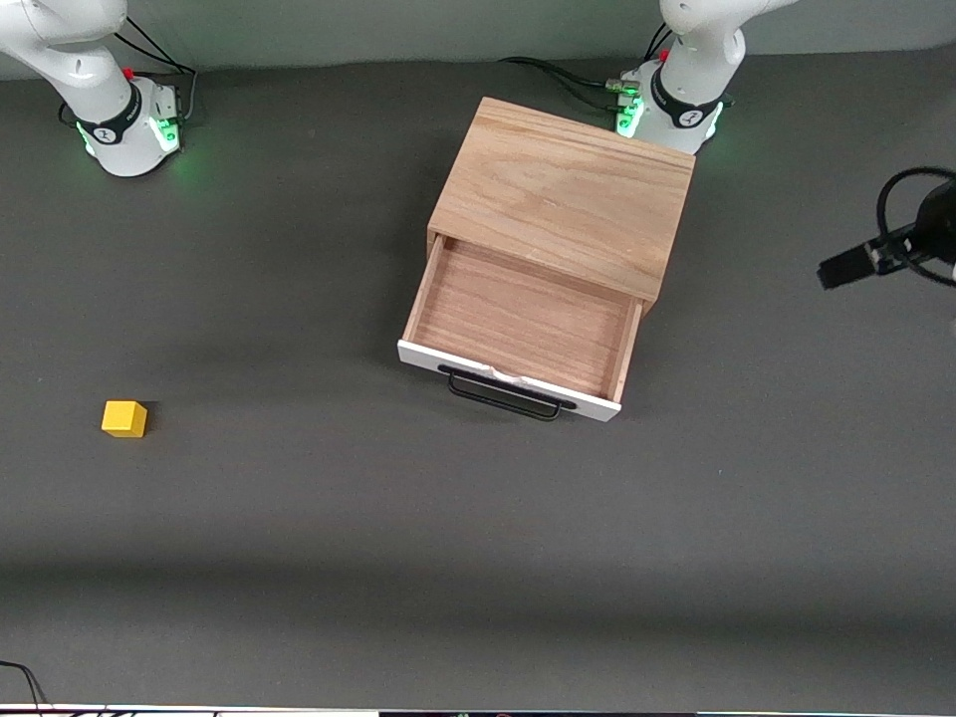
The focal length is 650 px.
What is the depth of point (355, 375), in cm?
110.8
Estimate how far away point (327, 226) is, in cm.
120.9
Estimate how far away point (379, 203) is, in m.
1.212
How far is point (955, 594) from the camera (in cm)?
94.3
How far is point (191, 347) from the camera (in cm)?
113.5
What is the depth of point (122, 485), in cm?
104.8
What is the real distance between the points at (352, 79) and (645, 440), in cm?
89.3
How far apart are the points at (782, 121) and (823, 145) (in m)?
0.086
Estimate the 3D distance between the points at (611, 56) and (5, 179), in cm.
123.6
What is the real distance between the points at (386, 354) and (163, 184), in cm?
55.9
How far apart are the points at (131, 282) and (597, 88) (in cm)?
97.2
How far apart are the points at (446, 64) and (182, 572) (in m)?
1.075
